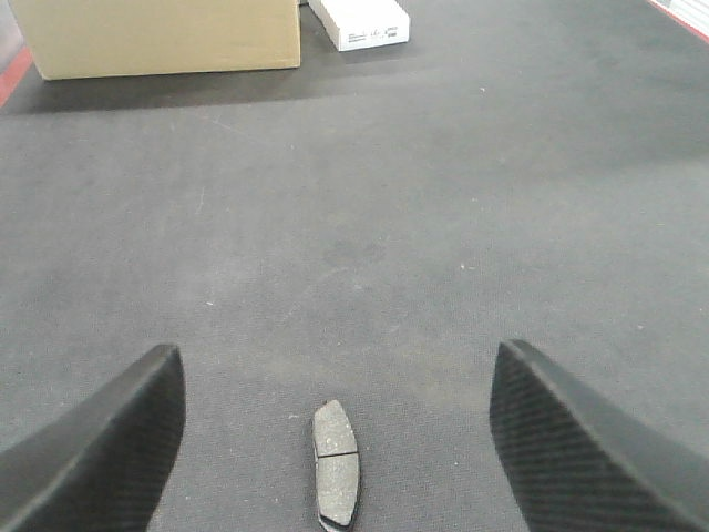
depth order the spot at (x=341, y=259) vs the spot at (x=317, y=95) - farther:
The spot at (x=317, y=95)
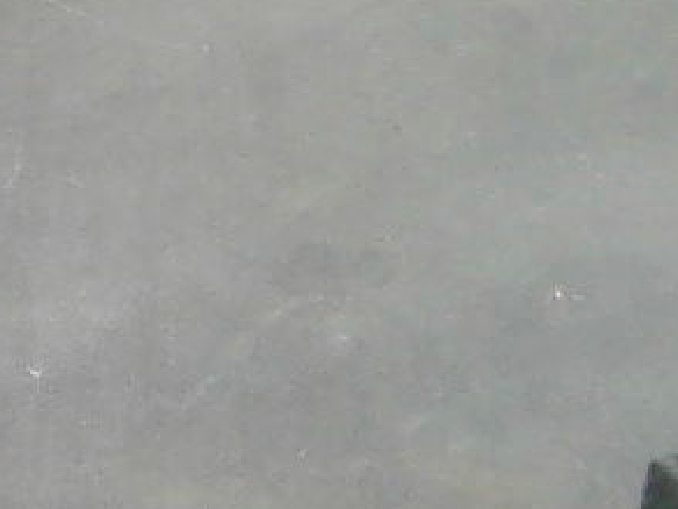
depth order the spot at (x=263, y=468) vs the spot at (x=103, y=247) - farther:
The spot at (x=103, y=247)
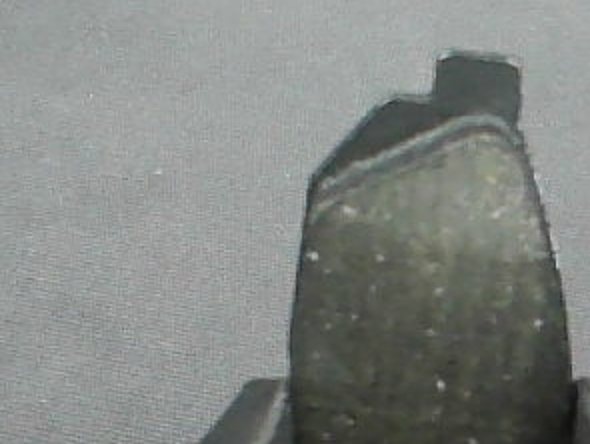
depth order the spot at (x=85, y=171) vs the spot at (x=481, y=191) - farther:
The spot at (x=85, y=171)
